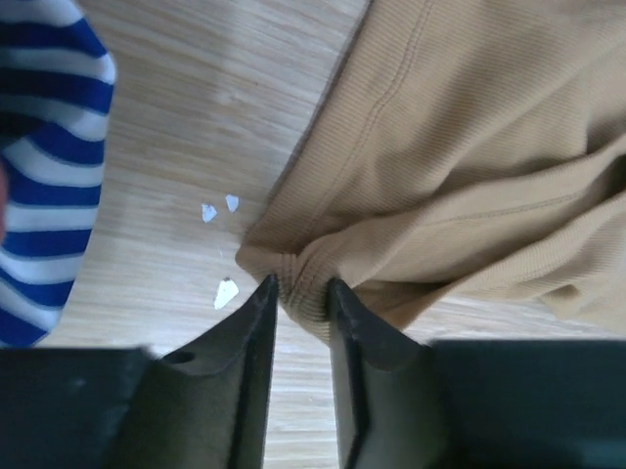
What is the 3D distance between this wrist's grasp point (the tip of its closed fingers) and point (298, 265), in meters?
0.01

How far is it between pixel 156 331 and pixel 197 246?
47mm

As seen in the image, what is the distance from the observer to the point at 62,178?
6.2cm

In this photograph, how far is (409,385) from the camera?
4.5 cm

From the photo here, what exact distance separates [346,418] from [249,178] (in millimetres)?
98

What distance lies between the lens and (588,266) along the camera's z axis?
0.697 feet

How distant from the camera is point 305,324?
161 mm

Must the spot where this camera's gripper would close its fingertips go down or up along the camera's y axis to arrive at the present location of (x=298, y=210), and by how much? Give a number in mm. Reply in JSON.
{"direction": "up", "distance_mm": 29}

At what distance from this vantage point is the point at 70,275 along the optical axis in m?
0.07

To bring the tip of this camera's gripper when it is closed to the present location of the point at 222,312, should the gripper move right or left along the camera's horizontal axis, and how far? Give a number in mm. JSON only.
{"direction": "left", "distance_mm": 39}

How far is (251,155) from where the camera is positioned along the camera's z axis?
5.88 inches

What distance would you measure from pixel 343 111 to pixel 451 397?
130 millimetres

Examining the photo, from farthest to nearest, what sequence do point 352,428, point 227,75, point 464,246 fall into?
point 464,246 > point 227,75 > point 352,428

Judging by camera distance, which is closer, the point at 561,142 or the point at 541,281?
the point at 561,142

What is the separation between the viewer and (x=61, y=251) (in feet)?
0.23

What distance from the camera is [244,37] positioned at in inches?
5.10

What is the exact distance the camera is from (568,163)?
0.609ft

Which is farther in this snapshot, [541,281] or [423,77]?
[541,281]

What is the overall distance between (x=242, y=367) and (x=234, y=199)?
0.10 meters

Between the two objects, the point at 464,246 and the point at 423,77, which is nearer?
the point at 423,77

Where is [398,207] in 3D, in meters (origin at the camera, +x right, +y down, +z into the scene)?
(0.038, -0.013, 0.172)

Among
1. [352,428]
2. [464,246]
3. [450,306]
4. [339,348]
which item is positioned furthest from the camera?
[450,306]

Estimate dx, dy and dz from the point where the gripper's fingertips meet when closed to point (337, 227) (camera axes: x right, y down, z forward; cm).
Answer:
(1.4, -2.2, 2.3)

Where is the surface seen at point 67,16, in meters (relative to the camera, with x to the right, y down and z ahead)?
(-0.033, -0.030, 0.052)

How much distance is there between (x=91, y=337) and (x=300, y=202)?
0.357ft

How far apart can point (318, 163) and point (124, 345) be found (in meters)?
0.12

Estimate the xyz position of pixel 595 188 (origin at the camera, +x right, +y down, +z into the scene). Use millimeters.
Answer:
(149, -26, 202)
